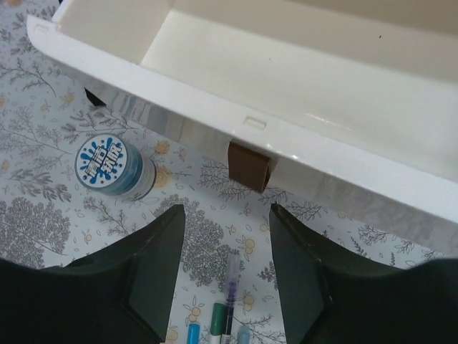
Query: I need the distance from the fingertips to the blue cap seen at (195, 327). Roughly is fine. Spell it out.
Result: Twenty-two centimetres
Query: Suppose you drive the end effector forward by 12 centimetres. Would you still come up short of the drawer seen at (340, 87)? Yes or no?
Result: No
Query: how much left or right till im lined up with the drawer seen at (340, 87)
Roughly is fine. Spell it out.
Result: Right: seven centimetres
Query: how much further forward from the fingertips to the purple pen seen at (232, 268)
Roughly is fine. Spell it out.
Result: Four centimetres
